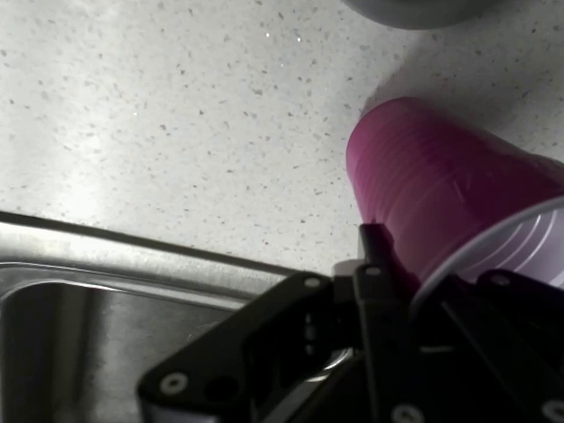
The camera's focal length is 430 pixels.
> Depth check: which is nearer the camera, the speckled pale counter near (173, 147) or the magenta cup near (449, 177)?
the magenta cup
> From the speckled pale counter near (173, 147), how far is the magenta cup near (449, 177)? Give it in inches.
5.8 inches
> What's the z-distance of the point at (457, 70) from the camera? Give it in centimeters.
21.1 centimeters
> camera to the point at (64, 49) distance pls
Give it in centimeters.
19.9 centimeters
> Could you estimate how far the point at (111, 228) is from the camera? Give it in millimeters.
255 millimeters
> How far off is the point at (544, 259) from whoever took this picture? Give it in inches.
6.7 inches
